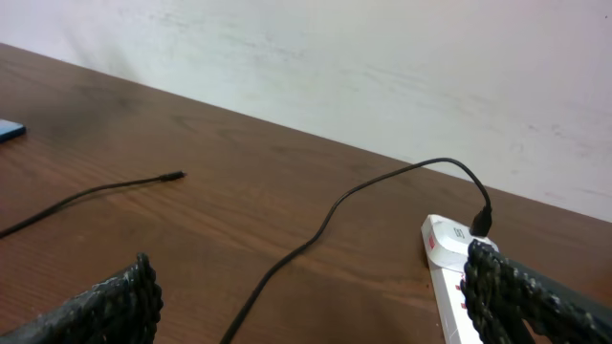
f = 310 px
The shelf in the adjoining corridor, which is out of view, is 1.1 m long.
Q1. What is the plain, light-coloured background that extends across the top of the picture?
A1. A pale wall

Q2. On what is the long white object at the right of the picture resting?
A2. The long white object is resting on a brown tabletop.

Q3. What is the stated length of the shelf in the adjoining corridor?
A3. The shelf in the adjoining corridor is stated to be 1.1 m long.

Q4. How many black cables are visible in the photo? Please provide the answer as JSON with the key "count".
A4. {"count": 2}

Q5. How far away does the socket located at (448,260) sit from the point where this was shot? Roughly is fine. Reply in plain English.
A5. The socket located at (448,260) sits 32 cm from the camera.

